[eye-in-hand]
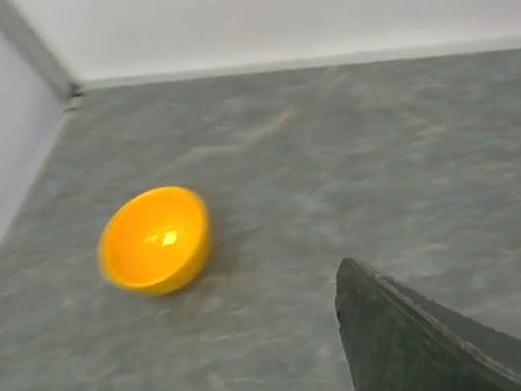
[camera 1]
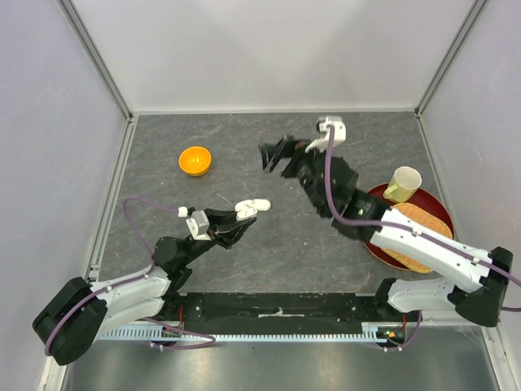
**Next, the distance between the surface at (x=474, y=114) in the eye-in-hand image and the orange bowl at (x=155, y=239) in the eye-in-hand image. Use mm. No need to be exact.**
324 mm

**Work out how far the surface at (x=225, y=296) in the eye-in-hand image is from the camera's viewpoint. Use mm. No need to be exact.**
594 mm

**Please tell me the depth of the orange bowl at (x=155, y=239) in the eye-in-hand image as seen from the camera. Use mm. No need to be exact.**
630 mm

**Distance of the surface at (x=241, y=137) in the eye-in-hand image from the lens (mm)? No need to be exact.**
713 mm

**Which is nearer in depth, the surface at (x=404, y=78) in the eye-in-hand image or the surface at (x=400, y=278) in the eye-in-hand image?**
The surface at (x=400, y=278) in the eye-in-hand image

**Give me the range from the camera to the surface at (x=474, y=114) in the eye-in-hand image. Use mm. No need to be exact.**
618 mm

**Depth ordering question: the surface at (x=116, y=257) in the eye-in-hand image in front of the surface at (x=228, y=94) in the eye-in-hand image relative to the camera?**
Yes

